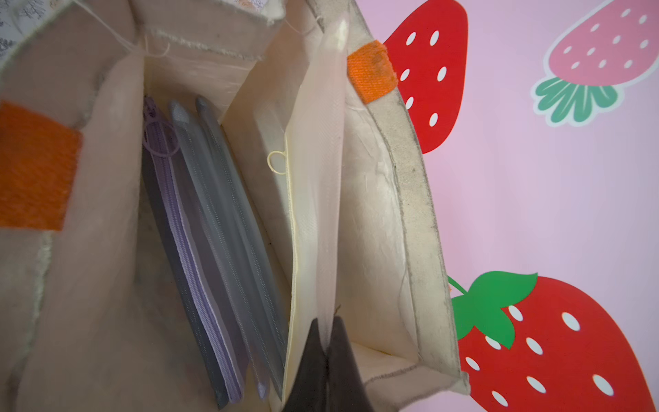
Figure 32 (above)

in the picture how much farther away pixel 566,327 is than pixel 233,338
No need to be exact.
4 cm
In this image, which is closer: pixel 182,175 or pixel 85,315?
pixel 85,315
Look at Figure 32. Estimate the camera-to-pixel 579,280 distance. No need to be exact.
21 cm
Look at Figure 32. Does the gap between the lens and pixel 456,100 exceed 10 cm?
yep
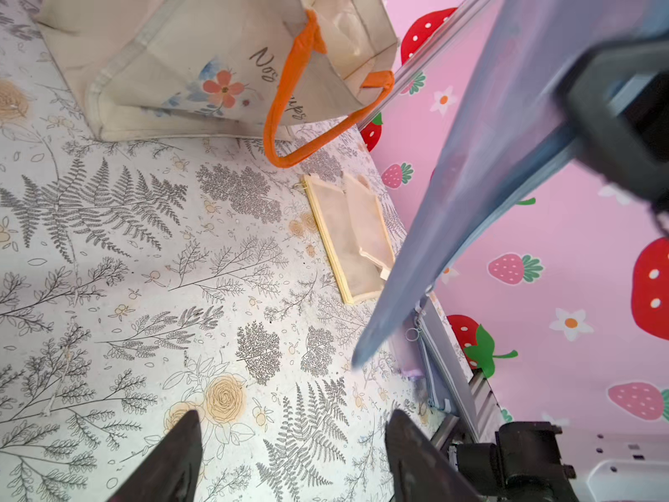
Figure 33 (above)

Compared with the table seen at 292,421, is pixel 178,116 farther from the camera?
yep
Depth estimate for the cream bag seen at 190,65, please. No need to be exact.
25 cm
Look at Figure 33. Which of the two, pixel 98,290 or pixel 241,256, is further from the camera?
pixel 241,256
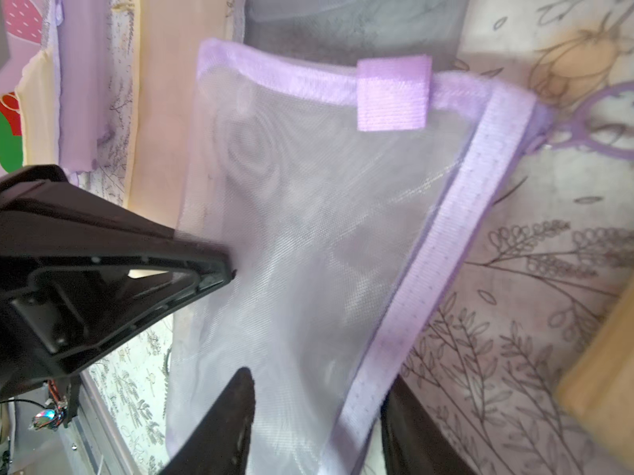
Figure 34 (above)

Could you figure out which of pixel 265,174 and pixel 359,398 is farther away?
pixel 265,174
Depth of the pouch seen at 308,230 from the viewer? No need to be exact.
12 cm
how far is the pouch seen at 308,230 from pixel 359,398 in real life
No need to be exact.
6 cm
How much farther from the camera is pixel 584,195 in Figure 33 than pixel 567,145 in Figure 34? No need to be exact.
53 cm
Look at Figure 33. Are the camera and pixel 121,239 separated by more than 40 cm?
nope
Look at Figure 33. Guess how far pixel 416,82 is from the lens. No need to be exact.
79 cm
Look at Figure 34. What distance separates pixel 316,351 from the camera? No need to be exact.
12 cm
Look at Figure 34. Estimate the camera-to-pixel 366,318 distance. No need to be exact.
11 cm
